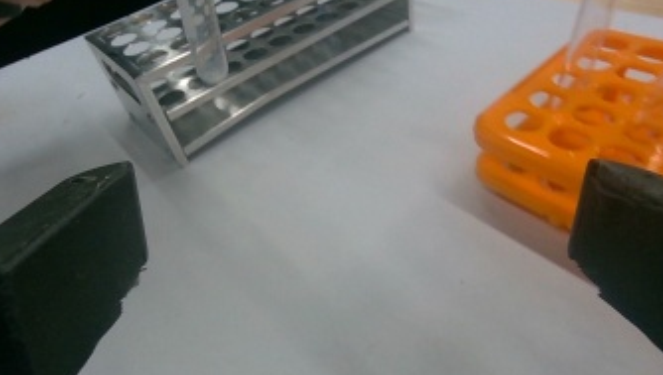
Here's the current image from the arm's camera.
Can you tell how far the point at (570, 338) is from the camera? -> About 183 millimeters.
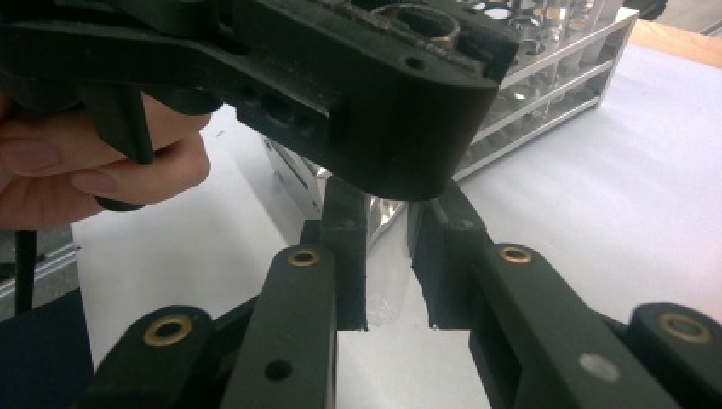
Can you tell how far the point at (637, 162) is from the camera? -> About 251 millimeters.
